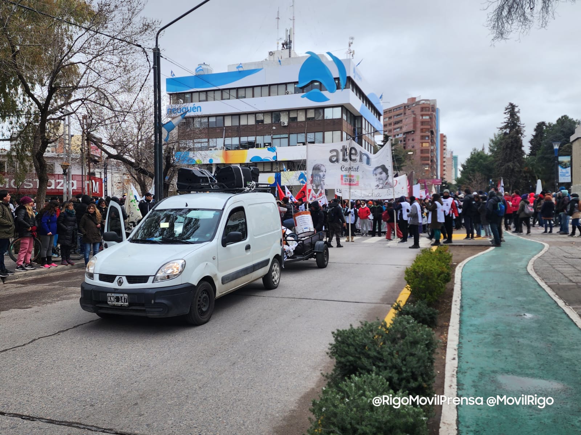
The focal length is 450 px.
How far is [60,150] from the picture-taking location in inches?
1834

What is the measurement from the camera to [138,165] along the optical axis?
21.8 metres

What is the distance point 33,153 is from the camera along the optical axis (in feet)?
51.4

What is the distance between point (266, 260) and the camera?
8.57m

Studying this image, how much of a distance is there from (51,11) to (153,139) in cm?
1197

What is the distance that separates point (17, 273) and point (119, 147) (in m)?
11.7

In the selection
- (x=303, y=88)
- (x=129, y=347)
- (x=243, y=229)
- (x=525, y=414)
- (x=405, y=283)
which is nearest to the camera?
(x=525, y=414)

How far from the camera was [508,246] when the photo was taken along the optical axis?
13.8 metres

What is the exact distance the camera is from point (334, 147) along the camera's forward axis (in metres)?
19.1

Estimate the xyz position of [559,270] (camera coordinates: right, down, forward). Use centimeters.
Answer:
(554, 110, 920)

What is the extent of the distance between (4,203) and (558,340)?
1112 cm

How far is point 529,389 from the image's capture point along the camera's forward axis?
379 cm

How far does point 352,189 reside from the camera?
782 inches

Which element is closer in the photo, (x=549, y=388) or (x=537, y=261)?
(x=549, y=388)

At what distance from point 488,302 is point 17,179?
19042 millimetres

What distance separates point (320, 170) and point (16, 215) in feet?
38.5

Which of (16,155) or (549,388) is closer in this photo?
(549,388)

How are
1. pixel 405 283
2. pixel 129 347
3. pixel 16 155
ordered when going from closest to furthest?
1. pixel 129 347
2. pixel 405 283
3. pixel 16 155

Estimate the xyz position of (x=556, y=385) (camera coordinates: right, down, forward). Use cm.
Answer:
(230, 145, 385)

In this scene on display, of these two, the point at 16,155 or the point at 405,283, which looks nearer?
the point at 405,283

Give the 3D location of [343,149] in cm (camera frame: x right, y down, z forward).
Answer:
(225, -290, 1895)

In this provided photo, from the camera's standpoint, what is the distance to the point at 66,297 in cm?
843

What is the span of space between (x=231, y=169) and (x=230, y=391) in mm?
7172
